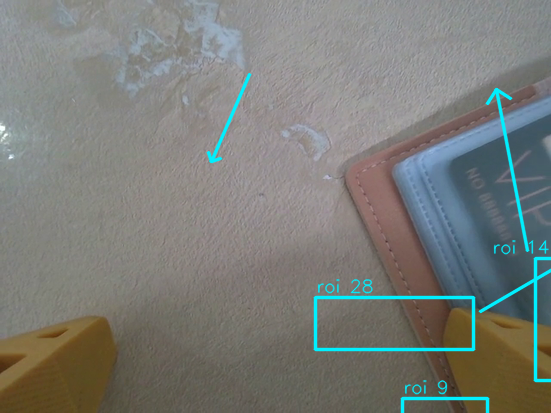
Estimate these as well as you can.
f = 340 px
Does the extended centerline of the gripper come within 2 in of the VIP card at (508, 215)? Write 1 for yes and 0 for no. 0
